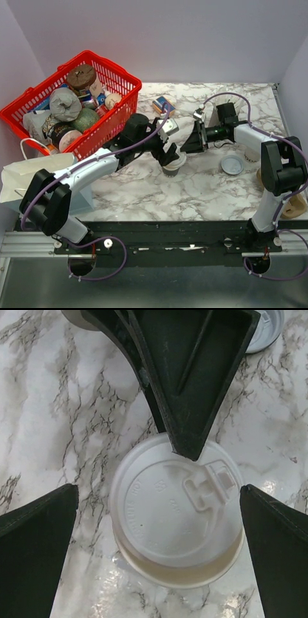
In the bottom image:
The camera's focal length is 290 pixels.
How far are you from the white lid seen at 176,512? Measure from the fingertips. Tell me briefly.
About 1.1 inches.
